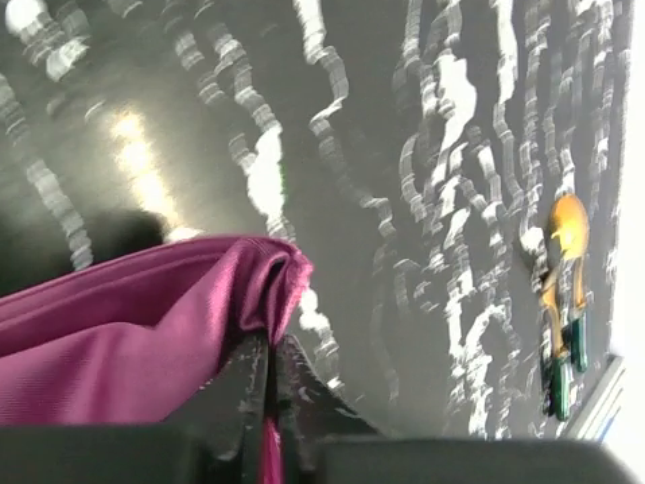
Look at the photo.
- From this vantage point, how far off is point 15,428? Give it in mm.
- 32 mm
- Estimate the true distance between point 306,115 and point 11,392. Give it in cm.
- 12.8 cm
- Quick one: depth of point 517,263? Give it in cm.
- 34.8 cm
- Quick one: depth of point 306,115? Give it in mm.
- 190 mm
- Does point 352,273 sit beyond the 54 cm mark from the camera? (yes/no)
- No
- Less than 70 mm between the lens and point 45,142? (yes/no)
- No
